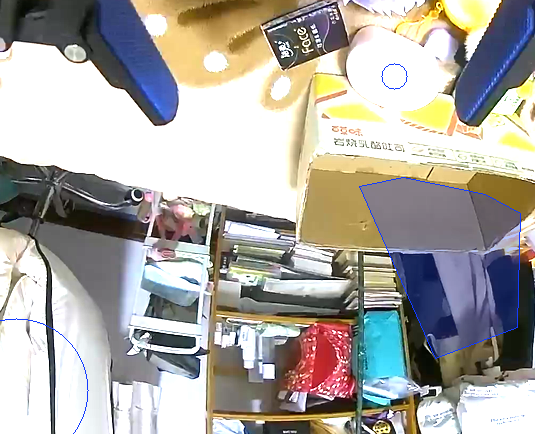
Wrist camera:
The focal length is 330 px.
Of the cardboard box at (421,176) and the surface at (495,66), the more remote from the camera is the cardboard box at (421,176).
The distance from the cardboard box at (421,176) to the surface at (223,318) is 0.80 metres.
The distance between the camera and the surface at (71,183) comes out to 1.02 metres.
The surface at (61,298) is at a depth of 0.58 metres.
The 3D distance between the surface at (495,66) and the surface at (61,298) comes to 0.74 metres.
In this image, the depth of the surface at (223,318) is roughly 1.02 metres.
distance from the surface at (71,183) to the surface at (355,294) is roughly 1.09 metres
